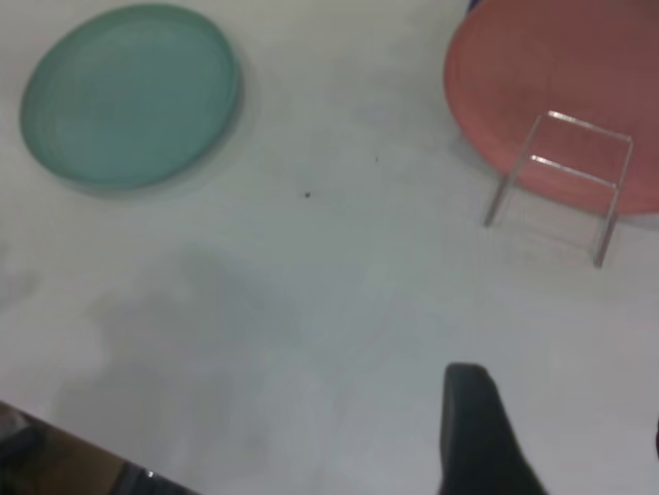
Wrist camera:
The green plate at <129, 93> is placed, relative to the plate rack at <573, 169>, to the left in this shot.
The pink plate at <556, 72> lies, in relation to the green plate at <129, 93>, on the right side of it in the image.
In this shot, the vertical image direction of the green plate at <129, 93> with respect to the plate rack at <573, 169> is up.
